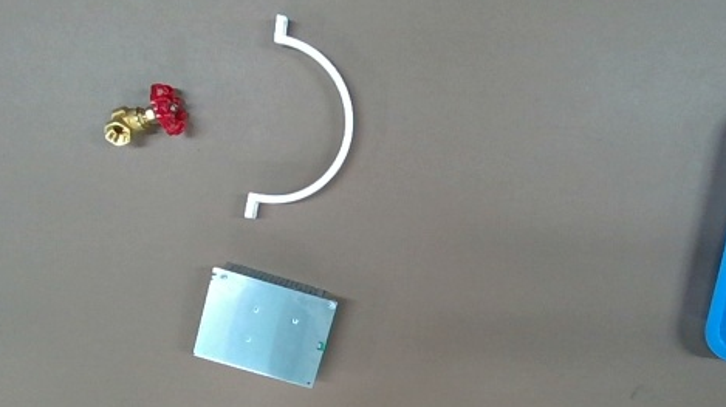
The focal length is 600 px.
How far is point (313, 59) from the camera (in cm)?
59.3
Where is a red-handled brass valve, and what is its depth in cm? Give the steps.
Position in the image: (166, 110)
Endpoints: (110, 120), (183, 105)
Apparent span = sqrt((183 - 110)^2 + (120 - 105)^2) = 75 px
Physical span ≈ 7.4 cm
Distance from the camera = focal length * physical span / apparent span = 600 * 7.4 / 75 = 59.2 cm
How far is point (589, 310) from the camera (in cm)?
64.0
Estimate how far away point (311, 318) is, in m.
0.611
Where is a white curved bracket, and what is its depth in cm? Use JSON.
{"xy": [282, 39], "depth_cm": 57.2}
